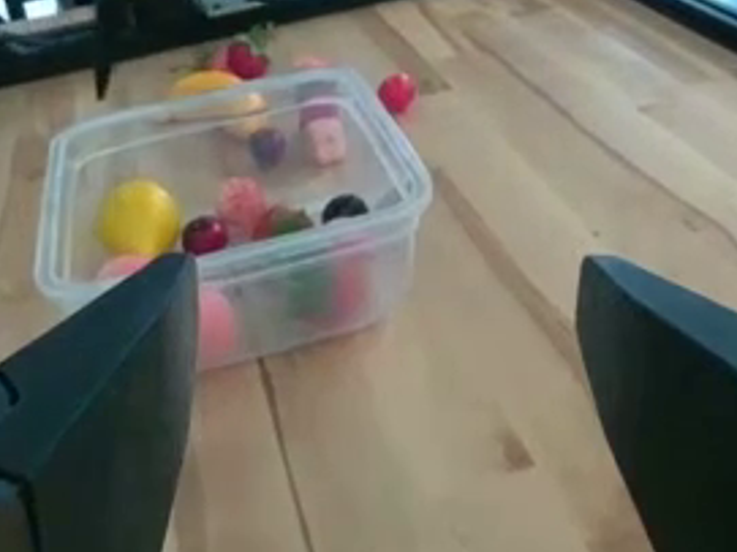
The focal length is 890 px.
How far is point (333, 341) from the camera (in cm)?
39.3
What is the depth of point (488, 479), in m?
0.31
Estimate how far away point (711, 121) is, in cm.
52.3
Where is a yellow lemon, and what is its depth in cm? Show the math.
Location: (142, 213)
Edges: (99, 217), (180, 217)
Span in the image = 180 - 99 = 81 px
True span ≈ 4.0 cm
Depth = focal length × true span / span in the image = 890 × 4.0 / 81 = 44.0 cm
